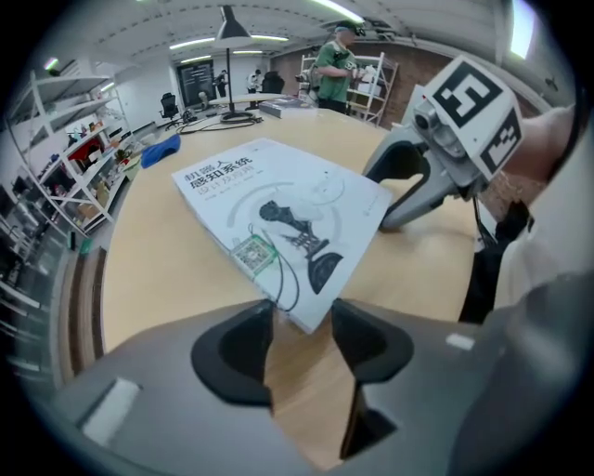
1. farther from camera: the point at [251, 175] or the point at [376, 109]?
the point at [376, 109]
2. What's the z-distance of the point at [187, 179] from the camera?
0.155m
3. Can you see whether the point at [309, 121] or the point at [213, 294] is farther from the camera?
the point at [309, 121]
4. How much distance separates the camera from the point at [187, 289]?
0.092m
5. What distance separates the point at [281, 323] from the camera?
0.094m
